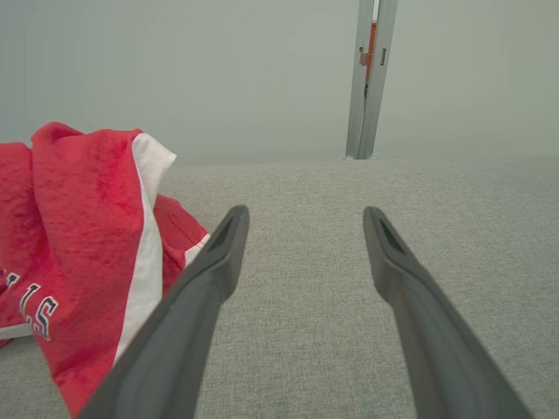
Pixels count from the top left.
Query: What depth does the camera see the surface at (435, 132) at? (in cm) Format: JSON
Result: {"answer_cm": 70.6}
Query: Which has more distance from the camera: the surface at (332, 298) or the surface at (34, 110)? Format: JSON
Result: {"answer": "surface at (34, 110)"}
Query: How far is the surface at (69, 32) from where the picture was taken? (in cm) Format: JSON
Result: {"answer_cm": 57.1}
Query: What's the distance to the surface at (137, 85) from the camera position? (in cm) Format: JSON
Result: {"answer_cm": 63.3}
